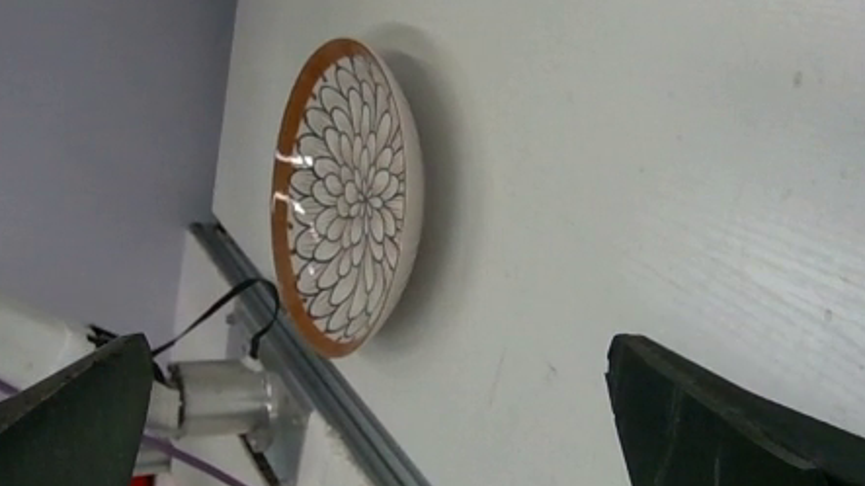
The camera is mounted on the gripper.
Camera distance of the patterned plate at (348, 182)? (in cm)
52.4 cm

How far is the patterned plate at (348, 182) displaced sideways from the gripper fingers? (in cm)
Left: 2.1 cm

